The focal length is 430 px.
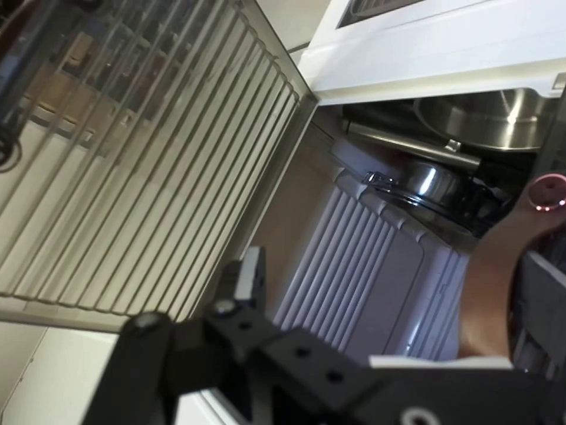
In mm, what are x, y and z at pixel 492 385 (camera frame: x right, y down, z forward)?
(44, 36, 89)

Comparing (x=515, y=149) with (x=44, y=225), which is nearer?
(x=44, y=225)

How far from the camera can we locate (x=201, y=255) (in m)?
0.310

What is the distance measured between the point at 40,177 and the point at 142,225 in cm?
6.9

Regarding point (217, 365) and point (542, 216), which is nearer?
point (217, 365)

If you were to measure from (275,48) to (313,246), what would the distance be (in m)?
0.191

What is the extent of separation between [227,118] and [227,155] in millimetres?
26

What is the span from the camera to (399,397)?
75 millimetres

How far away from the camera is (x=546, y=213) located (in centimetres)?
14.8

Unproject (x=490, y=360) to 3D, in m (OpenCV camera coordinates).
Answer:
(0.049, 0.035, 0.100)

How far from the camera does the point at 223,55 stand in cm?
26.4

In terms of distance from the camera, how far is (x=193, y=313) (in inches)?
12.60

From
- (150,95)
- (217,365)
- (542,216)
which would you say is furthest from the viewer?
(150,95)

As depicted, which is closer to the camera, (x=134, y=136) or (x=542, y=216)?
(x=542, y=216)

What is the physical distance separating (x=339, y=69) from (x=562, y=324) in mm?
257

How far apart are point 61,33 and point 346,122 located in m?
0.246

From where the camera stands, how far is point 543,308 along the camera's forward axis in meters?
0.132

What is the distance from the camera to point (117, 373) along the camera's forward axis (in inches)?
3.61

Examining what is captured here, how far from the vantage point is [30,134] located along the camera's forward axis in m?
0.188

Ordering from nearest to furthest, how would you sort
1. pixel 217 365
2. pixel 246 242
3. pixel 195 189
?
pixel 217 365 → pixel 195 189 → pixel 246 242

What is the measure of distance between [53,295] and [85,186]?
0.186 feet

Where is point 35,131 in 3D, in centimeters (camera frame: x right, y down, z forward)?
(-10.5, -3.5, 18.9)

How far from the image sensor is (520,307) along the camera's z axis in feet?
0.476
